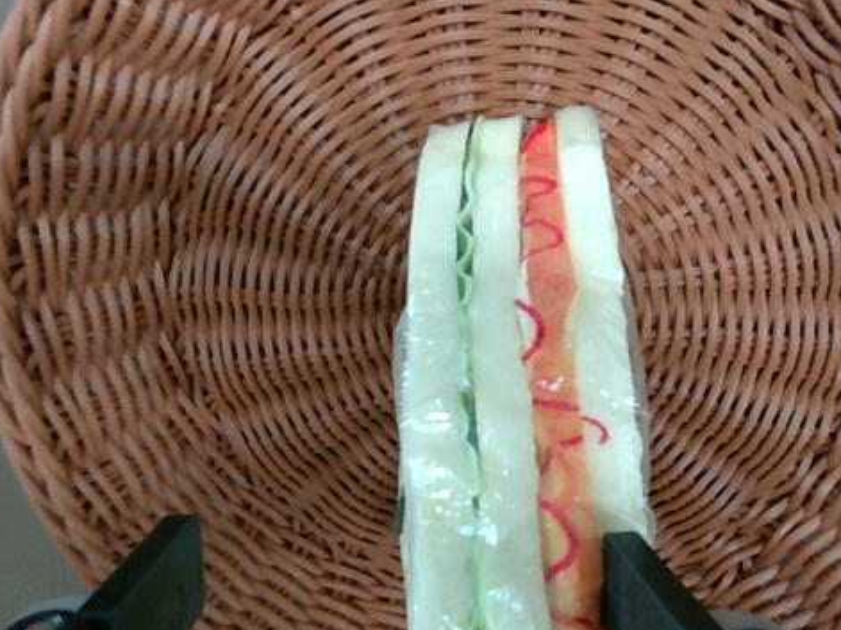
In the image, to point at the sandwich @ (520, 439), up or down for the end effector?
Up.
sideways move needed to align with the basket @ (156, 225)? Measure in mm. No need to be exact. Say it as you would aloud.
Left by eighty-four millimetres.
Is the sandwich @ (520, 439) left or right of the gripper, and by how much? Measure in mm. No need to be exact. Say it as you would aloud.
Right by twenty-four millimetres.
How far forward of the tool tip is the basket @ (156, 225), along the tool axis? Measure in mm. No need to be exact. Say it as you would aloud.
Sixty-seven millimetres.
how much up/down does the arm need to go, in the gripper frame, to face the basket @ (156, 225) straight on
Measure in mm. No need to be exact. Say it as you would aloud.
Up by sixty-eight millimetres.
